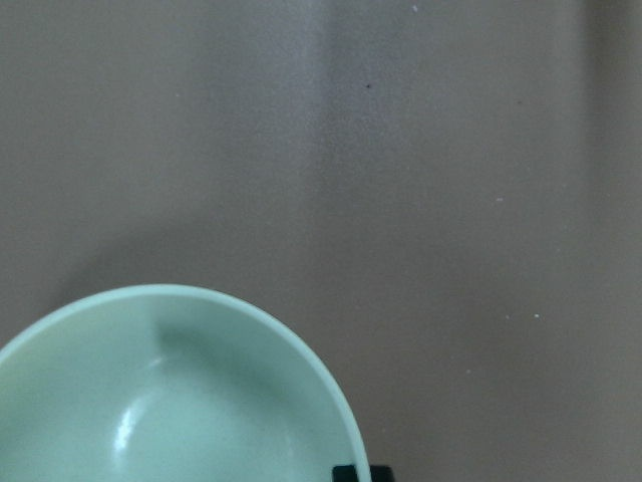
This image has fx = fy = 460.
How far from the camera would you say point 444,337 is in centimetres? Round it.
It's 20 cm away.

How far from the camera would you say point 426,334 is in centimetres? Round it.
It's 20 cm away.

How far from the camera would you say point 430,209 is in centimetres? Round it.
It's 20 cm away.

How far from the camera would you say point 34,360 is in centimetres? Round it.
It's 15 cm away.

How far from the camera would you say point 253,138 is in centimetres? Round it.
It's 20 cm away.

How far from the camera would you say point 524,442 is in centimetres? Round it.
It's 19 cm away.

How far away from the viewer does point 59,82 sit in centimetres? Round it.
20 cm, roughly.

